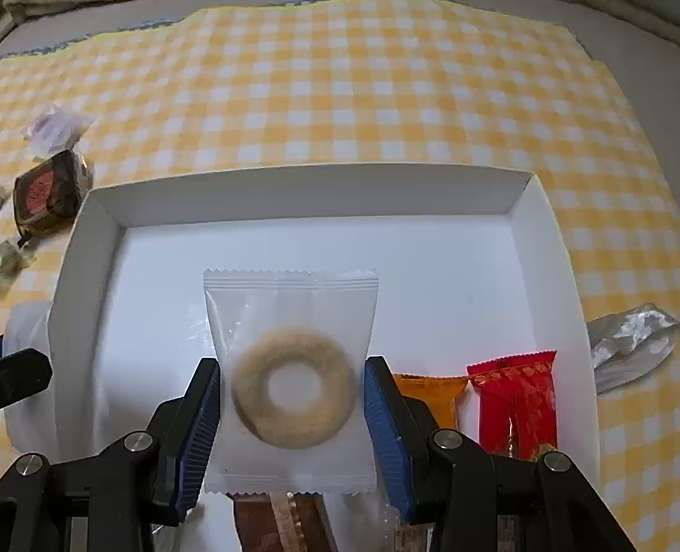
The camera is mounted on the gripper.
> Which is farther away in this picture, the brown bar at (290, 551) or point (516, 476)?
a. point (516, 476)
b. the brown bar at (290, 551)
b
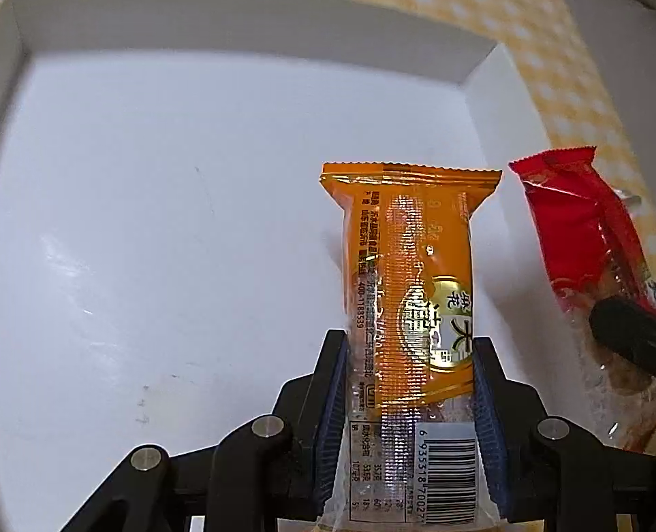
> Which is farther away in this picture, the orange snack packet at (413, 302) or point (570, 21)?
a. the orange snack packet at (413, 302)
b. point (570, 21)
b
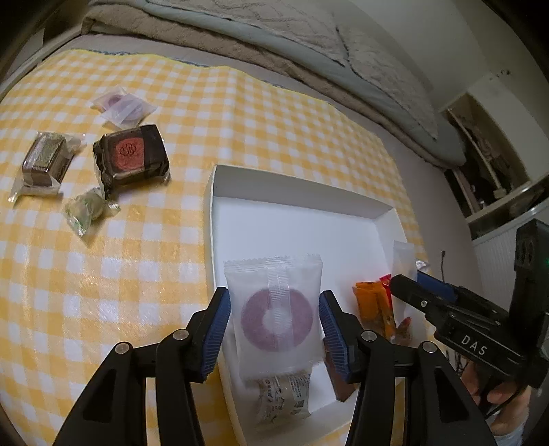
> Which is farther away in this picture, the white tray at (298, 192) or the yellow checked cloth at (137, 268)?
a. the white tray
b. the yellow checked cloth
a
